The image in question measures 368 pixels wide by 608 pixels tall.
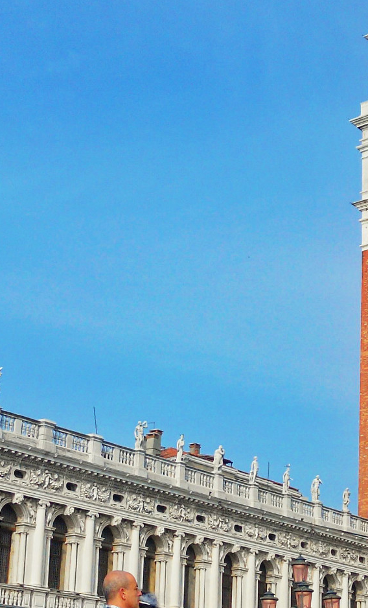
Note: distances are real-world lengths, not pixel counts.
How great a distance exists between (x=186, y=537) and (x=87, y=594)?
534 cm

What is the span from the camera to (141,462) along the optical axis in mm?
39070

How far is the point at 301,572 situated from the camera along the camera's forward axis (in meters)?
26.0

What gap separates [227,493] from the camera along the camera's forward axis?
42371 millimetres

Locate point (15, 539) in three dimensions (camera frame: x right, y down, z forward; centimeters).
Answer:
(-507, 707, 3496)

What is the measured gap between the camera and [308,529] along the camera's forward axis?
1786 inches

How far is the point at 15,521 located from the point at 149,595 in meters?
27.0

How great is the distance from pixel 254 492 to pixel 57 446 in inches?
402

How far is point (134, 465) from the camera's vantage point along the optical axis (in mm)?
38824

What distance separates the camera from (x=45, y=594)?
114 feet

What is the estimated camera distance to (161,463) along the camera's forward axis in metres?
40.0

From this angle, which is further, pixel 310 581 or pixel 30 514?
pixel 310 581

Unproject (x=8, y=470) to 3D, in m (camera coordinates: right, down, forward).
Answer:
(-5.18, 4.92, 34.59)

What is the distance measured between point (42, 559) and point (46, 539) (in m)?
0.63

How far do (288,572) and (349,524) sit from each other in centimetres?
527

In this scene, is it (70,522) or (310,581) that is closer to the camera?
(70,522)

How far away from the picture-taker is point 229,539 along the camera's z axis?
41912mm

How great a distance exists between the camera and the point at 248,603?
42.4 metres

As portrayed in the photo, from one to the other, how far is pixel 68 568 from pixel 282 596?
1101 cm

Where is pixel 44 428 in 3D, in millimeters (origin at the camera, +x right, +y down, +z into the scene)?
(-4257, 3795, 35724)
